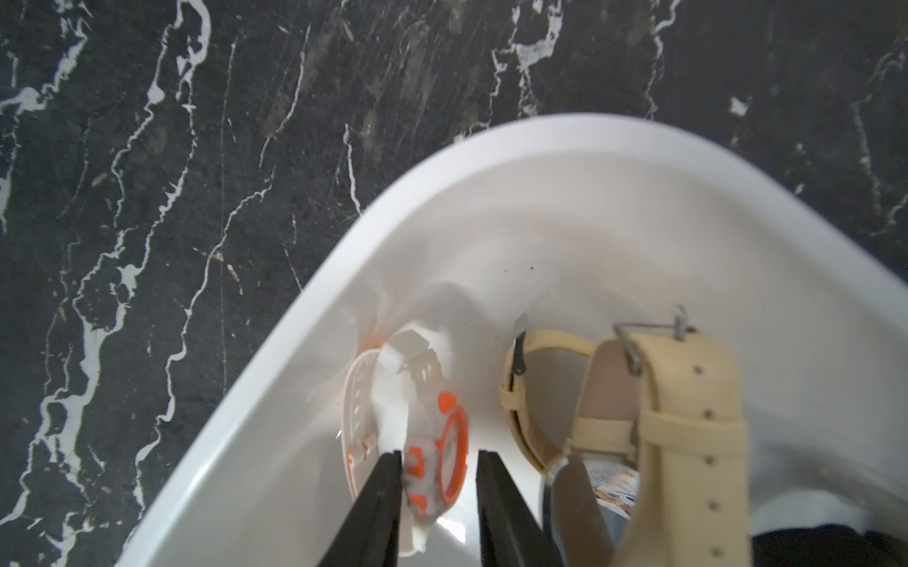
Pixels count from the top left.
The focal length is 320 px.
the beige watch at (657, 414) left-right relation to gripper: right
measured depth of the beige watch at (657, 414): 59 millimetres
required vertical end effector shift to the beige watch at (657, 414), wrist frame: up 42 millimetres
